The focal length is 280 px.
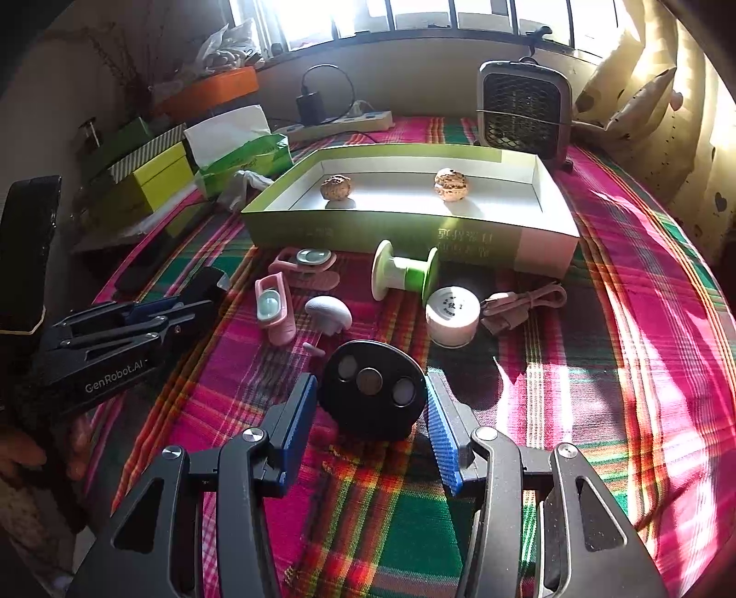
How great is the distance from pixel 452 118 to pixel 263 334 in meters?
0.559

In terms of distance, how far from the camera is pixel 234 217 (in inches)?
11.09

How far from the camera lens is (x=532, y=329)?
135mm

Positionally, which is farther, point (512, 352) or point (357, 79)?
point (357, 79)

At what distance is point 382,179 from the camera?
271 millimetres

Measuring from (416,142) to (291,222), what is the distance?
0.913 ft

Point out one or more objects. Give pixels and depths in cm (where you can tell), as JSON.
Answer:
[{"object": "small white round tin", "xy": [453, 313], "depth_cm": 12.9}, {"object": "coiled pink cable", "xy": [525, 306]}, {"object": "round black disc", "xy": [373, 389], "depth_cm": 11.2}, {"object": "green-sided box", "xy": [391, 228], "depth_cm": 16.9}, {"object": "green-and-white spool", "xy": [405, 274], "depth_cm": 14.5}]

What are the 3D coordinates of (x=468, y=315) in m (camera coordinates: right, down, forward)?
(0.048, 0.003, 0.126)

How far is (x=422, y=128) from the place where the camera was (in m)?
0.414

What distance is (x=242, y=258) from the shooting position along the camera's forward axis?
0.222 m

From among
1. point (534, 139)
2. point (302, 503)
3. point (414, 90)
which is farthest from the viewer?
point (414, 90)

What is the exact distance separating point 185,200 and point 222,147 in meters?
0.130

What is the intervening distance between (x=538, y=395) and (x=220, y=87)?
729 mm

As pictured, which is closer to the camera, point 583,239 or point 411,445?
point 411,445

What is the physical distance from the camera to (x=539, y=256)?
0.145m

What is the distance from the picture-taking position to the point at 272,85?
529 mm

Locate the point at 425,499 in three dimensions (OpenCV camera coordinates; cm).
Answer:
(2.4, 7.6, 9.2)

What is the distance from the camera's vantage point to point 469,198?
0.225 m
